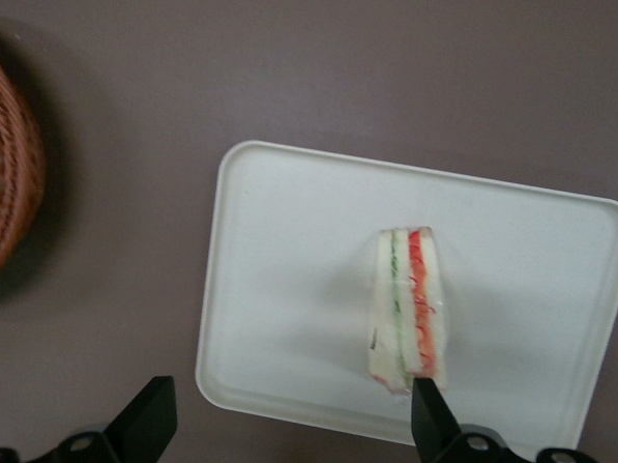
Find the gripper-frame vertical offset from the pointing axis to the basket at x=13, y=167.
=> 3.7in up.
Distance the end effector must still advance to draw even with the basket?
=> About 7.4in.
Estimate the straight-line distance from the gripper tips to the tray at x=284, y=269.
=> About 9.0in.
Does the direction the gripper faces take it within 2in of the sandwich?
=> No.
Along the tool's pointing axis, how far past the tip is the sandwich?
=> About 6.0in.
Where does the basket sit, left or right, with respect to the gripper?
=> Left.
